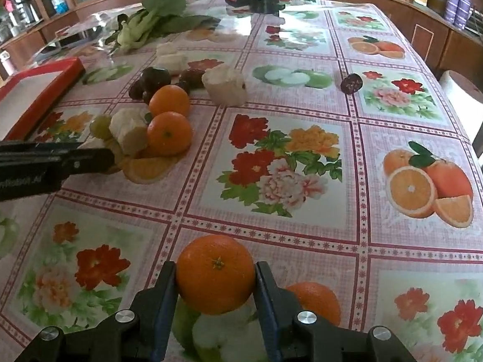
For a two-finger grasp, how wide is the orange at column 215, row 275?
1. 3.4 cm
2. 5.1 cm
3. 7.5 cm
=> 1
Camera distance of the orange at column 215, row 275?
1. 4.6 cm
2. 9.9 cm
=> 2
